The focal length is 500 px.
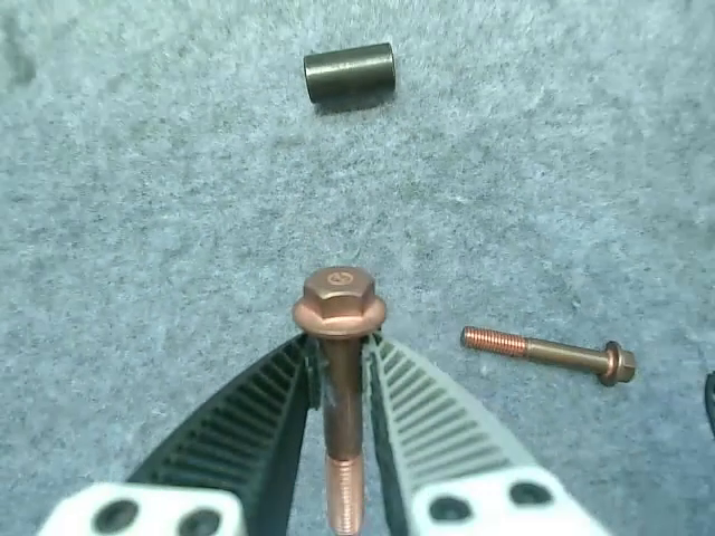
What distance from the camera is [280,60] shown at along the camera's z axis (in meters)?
0.206

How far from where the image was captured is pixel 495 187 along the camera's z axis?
0.702ft

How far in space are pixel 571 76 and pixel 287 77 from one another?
0.114 m

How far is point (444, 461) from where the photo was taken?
0.080 meters

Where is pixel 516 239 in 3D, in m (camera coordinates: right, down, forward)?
(0.069, -0.012, 0.219)

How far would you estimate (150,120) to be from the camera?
0.214 meters

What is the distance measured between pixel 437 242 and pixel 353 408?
0.382 feet

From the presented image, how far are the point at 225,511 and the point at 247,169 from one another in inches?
6.64

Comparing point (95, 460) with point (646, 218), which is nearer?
point (646, 218)

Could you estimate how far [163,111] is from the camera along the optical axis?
213mm

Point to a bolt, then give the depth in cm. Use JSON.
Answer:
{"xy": [340, 386], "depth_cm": 11.6}

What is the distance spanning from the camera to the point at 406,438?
8.7cm

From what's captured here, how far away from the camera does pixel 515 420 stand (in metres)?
0.237

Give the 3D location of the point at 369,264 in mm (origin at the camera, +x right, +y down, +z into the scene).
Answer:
(5, -1, 224)

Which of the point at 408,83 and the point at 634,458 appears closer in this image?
the point at 408,83

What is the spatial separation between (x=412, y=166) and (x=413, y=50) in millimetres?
46

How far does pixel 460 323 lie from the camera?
22.8 cm

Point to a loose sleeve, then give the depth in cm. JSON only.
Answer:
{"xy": [349, 74], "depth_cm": 19.1}

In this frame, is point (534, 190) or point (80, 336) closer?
point (534, 190)
